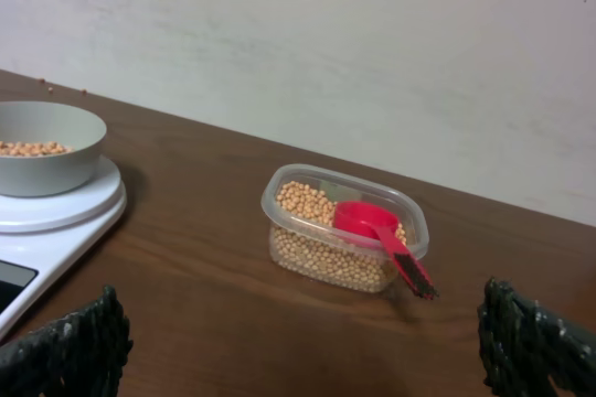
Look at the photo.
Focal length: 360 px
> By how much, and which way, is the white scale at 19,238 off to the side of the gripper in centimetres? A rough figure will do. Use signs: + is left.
+23
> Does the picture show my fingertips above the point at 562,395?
yes
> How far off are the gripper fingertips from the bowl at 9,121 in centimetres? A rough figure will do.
39
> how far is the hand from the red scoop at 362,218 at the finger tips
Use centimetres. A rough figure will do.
26
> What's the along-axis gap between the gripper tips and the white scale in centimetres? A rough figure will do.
17
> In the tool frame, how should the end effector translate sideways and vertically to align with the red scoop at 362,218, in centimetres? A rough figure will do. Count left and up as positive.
(-6, -9)
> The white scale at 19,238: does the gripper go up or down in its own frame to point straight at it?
down
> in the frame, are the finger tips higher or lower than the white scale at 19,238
lower
